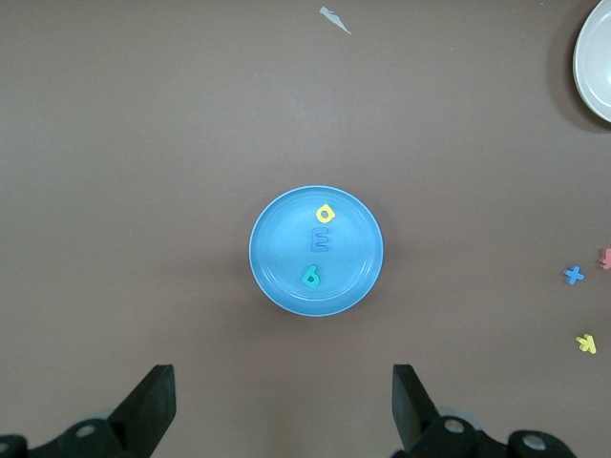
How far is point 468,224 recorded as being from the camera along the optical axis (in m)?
0.57

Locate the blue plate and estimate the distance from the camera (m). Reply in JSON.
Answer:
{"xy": [277, 277], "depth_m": 0.565}

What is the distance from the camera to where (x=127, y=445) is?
11.2 centimetres

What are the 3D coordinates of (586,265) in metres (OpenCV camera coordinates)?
(0.441, 0.051, 0.580)

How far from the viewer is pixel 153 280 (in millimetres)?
571

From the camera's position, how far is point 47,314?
1.889ft

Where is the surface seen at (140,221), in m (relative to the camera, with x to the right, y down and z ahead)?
(-0.253, -0.017, 0.557)

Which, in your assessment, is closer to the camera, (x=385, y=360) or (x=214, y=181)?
(x=214, y=181)

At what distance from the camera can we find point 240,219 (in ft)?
1.84

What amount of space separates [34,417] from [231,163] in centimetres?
52.8

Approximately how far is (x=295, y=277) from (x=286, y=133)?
216mm

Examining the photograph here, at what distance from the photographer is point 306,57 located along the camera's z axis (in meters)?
0.53

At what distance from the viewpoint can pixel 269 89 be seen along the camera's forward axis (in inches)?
20.91

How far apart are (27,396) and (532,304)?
82.9cm

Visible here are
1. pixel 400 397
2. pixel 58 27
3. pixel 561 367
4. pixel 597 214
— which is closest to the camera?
pixel 400 397

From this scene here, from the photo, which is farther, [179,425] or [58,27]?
[179,425]

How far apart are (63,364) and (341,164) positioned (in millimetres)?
543

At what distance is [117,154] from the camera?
0.54 metres
